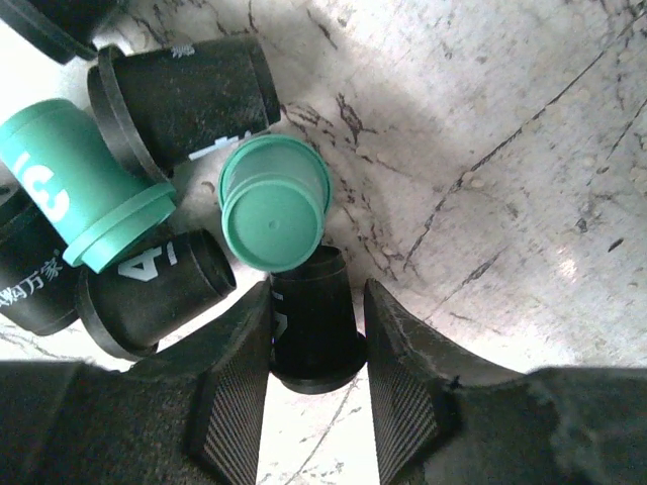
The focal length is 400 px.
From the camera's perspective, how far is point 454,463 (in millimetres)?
58

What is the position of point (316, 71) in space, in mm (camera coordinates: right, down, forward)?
(-3, -54, 122)

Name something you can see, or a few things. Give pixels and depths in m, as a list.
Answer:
- teal capsule [273,206]: 0.096 m

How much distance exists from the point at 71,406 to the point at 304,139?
108 millimetres

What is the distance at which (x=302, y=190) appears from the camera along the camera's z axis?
9.5 centimetres

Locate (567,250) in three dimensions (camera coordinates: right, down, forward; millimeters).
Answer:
(94, 2, 153)

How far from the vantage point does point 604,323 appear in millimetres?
168

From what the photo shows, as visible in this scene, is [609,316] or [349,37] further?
[609,316]

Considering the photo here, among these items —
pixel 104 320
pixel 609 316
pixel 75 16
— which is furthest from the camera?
pixel 609 316

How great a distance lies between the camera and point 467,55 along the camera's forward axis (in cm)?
12.2

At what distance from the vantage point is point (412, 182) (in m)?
0.14

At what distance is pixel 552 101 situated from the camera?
13.0 centimetres

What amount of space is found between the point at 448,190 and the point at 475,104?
2.9cm

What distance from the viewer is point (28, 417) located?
31 mm

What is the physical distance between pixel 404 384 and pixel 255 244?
0.05 metres

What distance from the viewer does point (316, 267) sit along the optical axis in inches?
4.98

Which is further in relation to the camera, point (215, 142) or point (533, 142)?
point (533, 142)

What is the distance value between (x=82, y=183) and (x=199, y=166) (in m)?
0.04
